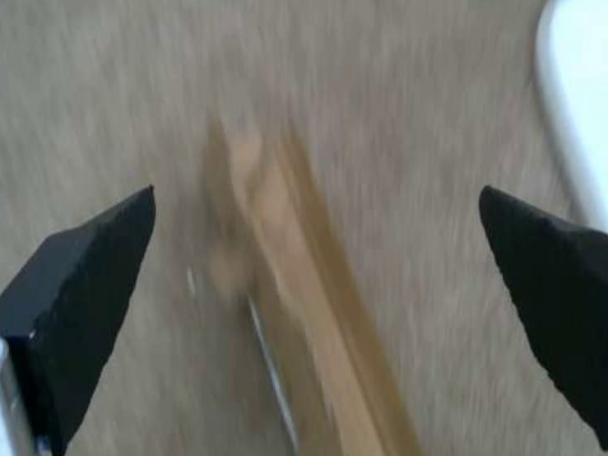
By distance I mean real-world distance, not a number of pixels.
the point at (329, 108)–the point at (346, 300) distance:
0.12 m
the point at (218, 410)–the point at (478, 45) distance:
0.26 m
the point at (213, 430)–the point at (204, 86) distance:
0.17 m
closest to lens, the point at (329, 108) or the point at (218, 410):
the point at (218, 410)
